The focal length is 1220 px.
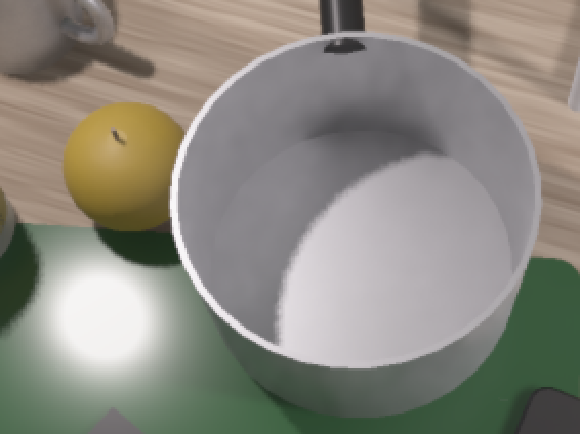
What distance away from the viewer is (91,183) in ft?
2.02

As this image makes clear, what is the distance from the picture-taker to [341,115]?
0.66m

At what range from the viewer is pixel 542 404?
59.9cm

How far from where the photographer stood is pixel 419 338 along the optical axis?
0.62 m

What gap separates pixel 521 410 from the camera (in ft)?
1.99

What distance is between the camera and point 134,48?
28.09 inches

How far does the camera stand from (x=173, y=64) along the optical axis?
707mm

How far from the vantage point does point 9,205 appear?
0.67 m

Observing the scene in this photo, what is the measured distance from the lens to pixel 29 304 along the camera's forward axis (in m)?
0.65
